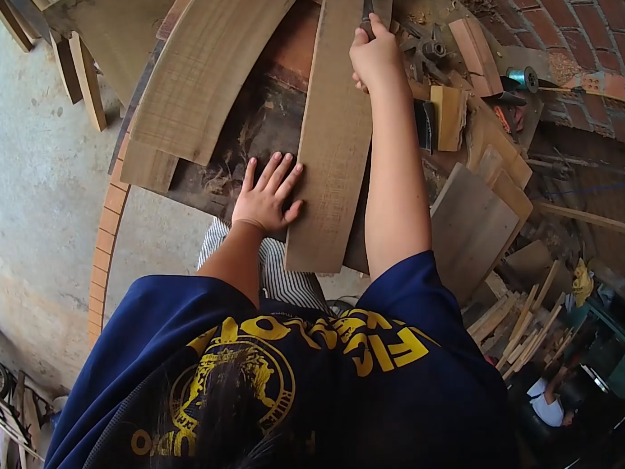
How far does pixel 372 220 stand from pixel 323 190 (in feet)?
0.61

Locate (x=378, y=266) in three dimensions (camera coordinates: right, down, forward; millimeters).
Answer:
(83, 39, 339)

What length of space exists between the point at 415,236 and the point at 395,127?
125 mm

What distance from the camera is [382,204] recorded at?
1.049 ft

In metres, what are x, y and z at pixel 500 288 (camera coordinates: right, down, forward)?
(1.107, 0.308, 1.328)

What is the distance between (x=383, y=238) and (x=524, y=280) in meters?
1.71

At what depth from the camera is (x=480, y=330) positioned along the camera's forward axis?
126.8 centimetres

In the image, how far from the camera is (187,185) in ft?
1.51

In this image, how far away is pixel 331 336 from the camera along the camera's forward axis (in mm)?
233

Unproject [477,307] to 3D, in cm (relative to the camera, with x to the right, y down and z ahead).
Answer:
(143.0, 61.8, 203.7)

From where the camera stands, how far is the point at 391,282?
310 mm

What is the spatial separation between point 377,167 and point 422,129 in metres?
0.26

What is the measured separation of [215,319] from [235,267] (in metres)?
0.11

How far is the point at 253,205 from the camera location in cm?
47.2

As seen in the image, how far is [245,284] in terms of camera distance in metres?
0.30

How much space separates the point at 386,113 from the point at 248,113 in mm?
255

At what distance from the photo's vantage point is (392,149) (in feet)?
0.96

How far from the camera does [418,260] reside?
30.2 cm
